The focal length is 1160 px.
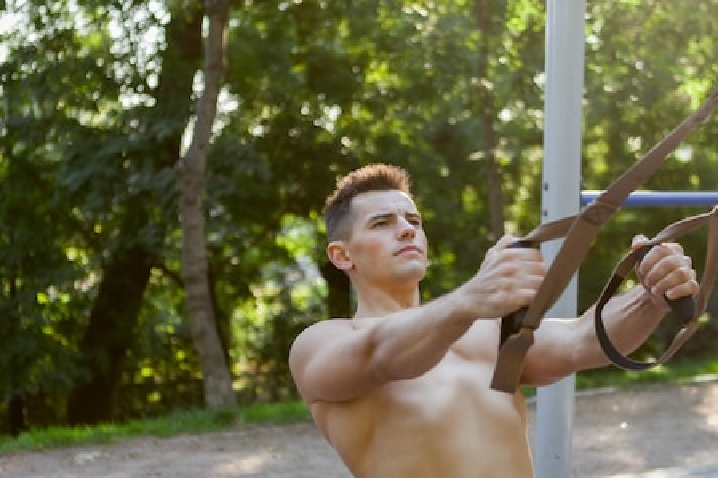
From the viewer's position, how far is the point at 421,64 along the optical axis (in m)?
11.2

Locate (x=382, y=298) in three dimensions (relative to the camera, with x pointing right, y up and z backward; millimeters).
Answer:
(54, -132, -2590)

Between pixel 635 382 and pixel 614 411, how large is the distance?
1437 millimetres

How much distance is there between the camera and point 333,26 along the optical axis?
12245 mm

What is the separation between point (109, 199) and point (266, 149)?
2265 mm

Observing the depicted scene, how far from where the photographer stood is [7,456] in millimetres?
6893

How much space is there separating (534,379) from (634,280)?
54.4 feet

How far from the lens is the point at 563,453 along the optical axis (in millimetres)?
3680

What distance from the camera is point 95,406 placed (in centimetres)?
1435

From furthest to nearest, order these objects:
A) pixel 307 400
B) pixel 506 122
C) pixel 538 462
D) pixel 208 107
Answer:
pixel 506 122, pixel 208 107, pixel 538 462, pixel 307 400

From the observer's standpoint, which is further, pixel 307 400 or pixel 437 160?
pixel 437 160

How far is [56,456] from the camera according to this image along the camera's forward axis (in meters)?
6.87

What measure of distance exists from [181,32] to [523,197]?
5.84m

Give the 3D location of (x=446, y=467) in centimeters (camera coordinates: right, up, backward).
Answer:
(19, -49, -247)

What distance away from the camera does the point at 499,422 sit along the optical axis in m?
2.55

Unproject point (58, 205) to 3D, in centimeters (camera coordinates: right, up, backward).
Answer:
(-330, 37, -1284)

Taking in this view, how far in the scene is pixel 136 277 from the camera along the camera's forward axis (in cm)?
1381

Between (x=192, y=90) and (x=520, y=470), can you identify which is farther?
(x=192, y=90)

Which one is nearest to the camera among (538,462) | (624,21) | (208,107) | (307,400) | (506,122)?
(307,400)

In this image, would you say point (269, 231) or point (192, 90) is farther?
point (269, 231)

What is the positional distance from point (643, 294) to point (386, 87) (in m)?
11.3

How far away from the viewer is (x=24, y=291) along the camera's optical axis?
12.5m

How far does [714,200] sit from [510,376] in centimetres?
149
